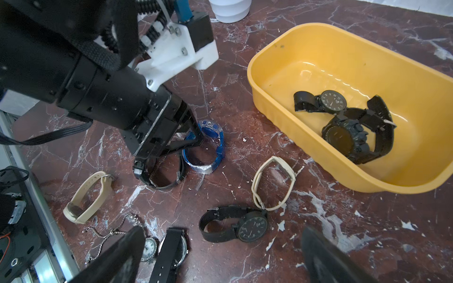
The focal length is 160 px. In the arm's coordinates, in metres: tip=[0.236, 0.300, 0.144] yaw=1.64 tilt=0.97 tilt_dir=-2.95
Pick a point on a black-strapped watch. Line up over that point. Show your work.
Black-strapped watch: pixel (174, 247)
Going straight down, the gripper lands at: (237, 234)
Gap right in the image ≈ -0.081 m
Gap up in the image ≈ -0.015 m
Image right, in the arm's axes = (cos(yaw), sin(yaw)) = (cos(1.64), sin(1.64)) = (-0.069, 0.998)
Image up, in the arm's axes = (-sin(yaw), cos(yaw)) = (-0.998, -0.069)
Move = gap right × image right + gap up × image up = -0.081 × (-0.069, 0.998) + (-0.015) × (-0.998, -0.069) = (0.021, -0.080) m
Goal = tip + move = (0.236, 0.300) + (0.021, -0.080) = (0.257, 0.220) m
Length of the move = √(0.021² + (-0.080)²) = 0.083 m
Lined up before the move (within 0.02 m)? 0.083 ≥ 0.02, so no
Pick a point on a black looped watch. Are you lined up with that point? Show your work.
Black looped watch: pixel (159, 176)
Going straight down, the gripper lands at: (237, 234)
Gap right in the image ≈ -0.129 m
Gap up in the image ≈ 0.077 m
Image right, in the arm's axes = (cos(yaw), sin(yaw)) = (cos(1.64), sin(1.64)) = (-0.069, 0.998)
Image up, in the arm's axes = (-sin(yaw), cos(yaw)) = (-0.998, -0.069)
Move = gap right × image right + gap up × image up = -0.129 × (-0.069, 0.998) + 0.077 × (-0.998, -0.069) = (-0.068, -0.134) m
Goal = tip + move = (0.236, 0.300) + (-0.068, -0.134) = (0.168, 0.166) m
Length of the move = √((-0.068)² + (-0.134)²) = 0.150 m
Lined up (within 0.02 m)? 0.150 ≥ 0.02, so no
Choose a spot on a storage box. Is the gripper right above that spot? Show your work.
Storage box: pixel (306, 44)
Going straight down, the gripper lands at: (237, 234)
Gap right in the image ≈ 0.135 m
Gap up in the image ≈ 0.279 m
Image right, in the arm's axes = (cos(yaw), sin(yaw)) = (cos(1.64), sin(1.64)) = (-0.069, 0.998)
Image up, in the arm's axes = (-sin(yaw), cos(yaw)) = (-0.998, -0.069)
Move = gap right × image right + gap up × image up = 0.135 × (-0.069, 0.998) + 0.279 × (-0.998, -0.069) = (-0.288, 0.115) m
Goal = tip + move = (0.236, 0.300) + (-0.288, 0.115) = (-0.052, 0.415) m
Length of the move = √((-0.288)² + 0.115²) = 0.310 m
Lined up (within 0.02 m)? 0.310 ≥ 0.02, so no
